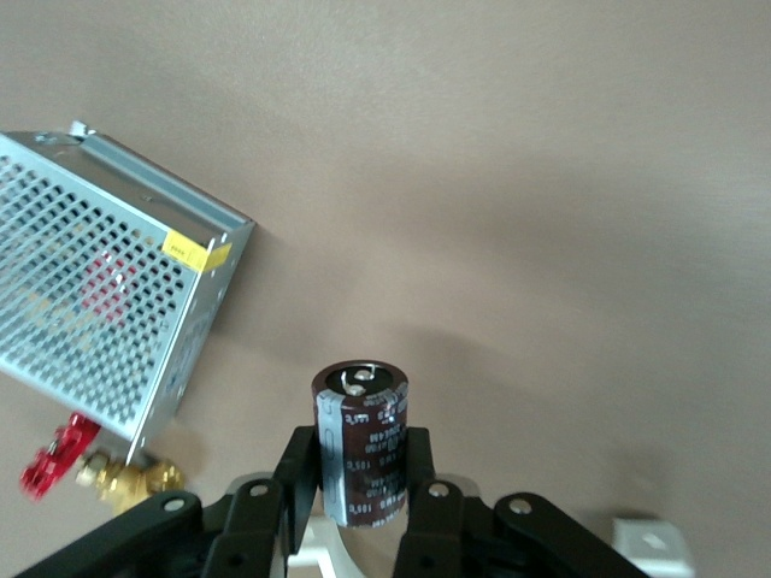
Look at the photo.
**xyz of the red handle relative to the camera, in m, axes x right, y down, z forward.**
(-0.169, 0.083, 0.238)

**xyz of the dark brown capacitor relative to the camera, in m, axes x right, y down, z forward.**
(-0.008, 0.035, 0.136)

